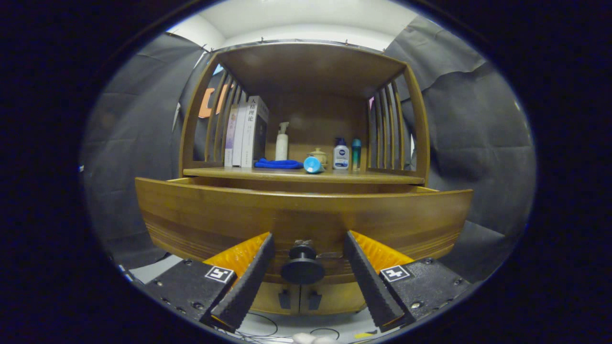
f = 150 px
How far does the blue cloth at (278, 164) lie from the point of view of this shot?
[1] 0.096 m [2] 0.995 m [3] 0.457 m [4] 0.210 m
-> 3
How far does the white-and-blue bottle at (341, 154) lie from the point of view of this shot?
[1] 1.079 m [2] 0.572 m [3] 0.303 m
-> 2
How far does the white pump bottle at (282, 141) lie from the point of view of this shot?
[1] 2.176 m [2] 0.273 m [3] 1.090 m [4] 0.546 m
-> 4
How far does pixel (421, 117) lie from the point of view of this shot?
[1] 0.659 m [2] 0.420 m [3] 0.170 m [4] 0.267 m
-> 4
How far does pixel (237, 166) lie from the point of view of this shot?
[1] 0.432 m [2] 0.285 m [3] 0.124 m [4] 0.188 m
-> 1
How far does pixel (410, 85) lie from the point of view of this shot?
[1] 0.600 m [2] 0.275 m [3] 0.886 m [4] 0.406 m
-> 2
